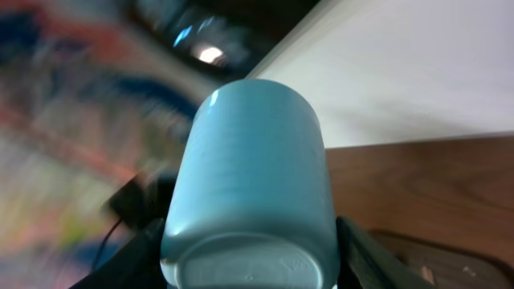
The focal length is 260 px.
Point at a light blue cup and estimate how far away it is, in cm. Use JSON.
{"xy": [250, 237], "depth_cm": 8.2}
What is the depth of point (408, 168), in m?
0.582
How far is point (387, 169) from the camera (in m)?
0.632
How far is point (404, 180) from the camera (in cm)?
57.5
